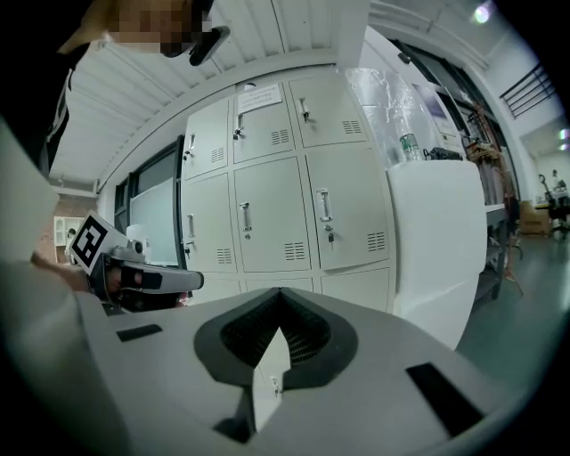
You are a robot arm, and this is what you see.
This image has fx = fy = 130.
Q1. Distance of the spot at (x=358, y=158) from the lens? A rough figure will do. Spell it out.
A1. Four hundred twenty-four millimetres.

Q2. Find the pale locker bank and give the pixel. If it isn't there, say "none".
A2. (x=266, y=214)

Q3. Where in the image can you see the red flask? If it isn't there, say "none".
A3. none

